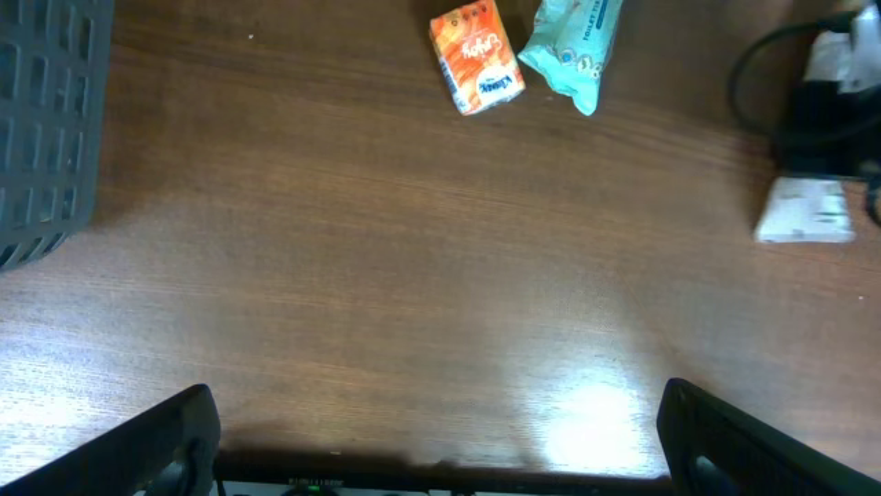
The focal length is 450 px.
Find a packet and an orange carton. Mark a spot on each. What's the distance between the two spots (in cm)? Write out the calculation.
Packet: at (567, 53), depth ≈ 33.6 cm
Orange carton: at (472, 46), depth ≈ 34.1 cm
Offset in the image plane ≈ 7.2 cm
Depth offset = 34.1 − 33.6 = 0.5 cm
Distance = √(offset in the image plane² + depth offset²) = √(7.2² + 0.5²) = 7.2 cm
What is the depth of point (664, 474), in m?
0.45
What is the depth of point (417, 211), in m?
0.38
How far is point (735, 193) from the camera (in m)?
0.42
